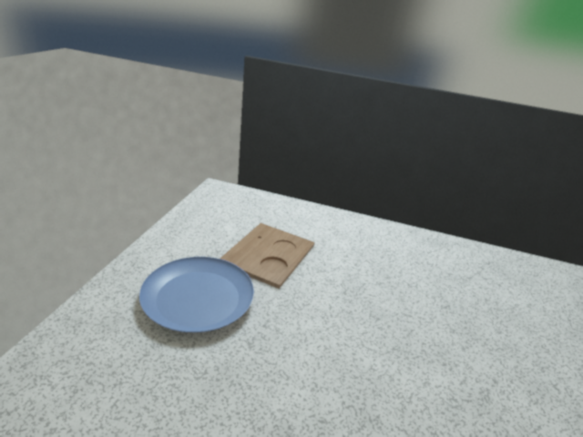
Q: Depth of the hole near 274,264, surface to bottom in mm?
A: 8
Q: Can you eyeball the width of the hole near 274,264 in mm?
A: 53
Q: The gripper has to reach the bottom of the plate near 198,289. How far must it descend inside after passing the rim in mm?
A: 17
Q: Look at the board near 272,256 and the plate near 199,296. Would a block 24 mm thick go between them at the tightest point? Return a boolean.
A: false
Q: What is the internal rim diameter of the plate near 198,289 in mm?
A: 184
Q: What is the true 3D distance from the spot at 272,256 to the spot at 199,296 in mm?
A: 175
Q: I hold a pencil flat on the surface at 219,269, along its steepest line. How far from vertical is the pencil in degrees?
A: 62
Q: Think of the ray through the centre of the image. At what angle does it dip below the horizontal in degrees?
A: 31
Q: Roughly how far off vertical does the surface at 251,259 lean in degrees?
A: 90
